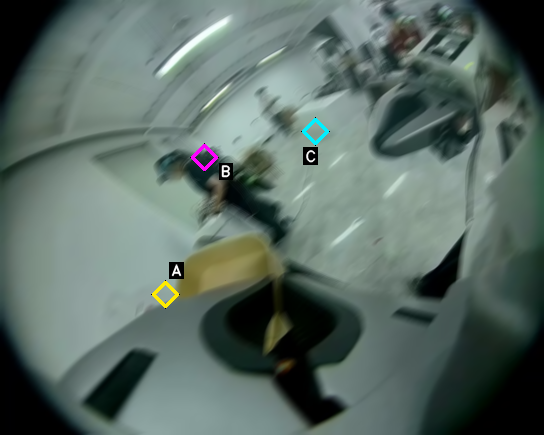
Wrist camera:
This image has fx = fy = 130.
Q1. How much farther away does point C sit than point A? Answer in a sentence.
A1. Depth difference is 2.01 m.

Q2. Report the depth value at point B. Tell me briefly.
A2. Close to 0.97 m.

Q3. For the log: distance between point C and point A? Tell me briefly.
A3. About 3.73 m, straight-line.

